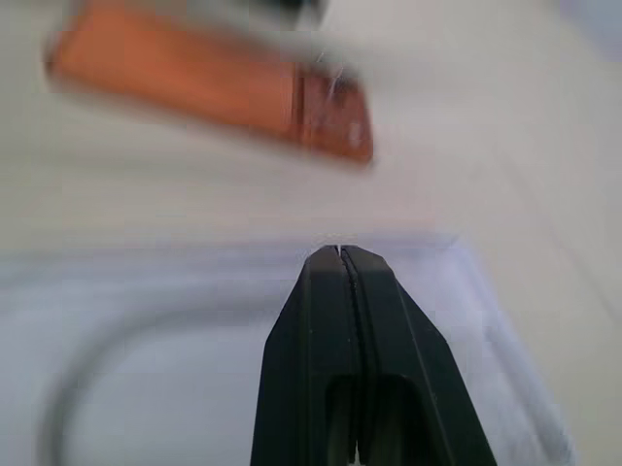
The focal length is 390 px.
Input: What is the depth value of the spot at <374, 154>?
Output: 226 millimeters
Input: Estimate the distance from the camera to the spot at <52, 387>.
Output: 110 millimeters
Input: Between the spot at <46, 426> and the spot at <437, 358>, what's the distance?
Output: 107 millimeters
